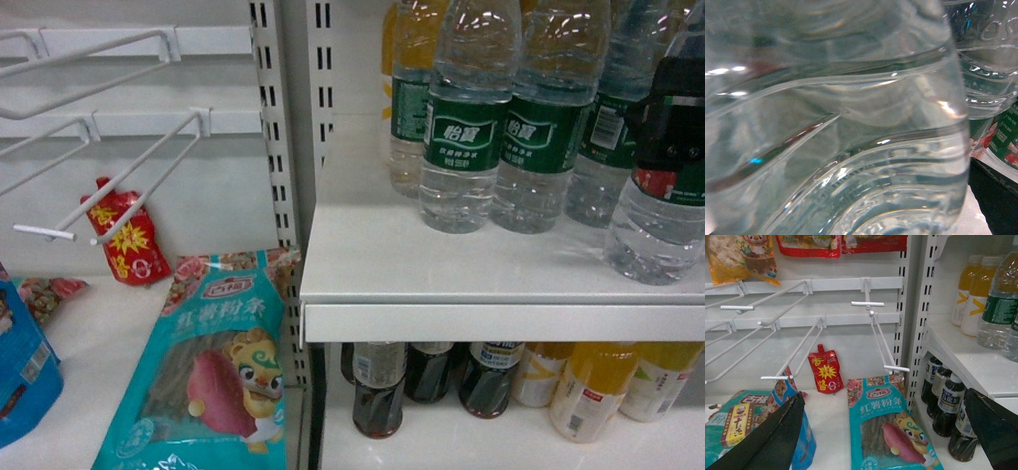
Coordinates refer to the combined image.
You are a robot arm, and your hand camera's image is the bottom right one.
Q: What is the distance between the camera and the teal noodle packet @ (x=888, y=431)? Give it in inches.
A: 19.0 in
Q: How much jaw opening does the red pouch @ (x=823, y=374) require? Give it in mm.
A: 92 mm
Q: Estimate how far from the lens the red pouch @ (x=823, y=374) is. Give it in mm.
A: 660 mm
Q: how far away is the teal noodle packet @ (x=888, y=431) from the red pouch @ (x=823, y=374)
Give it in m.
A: 0.292 m
